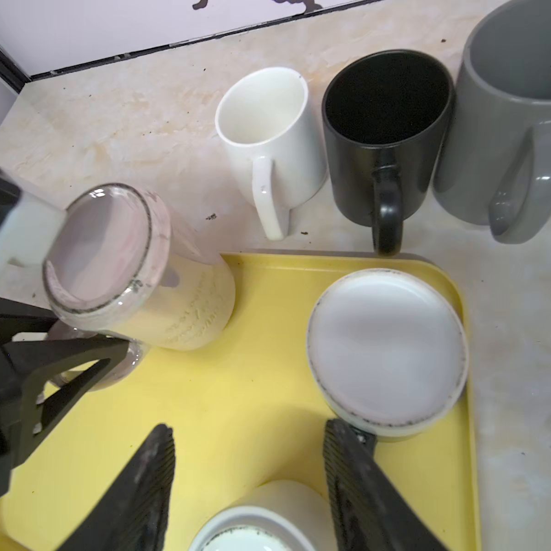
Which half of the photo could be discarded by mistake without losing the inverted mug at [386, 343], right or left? left
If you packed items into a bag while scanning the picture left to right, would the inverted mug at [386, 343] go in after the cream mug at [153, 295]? yes
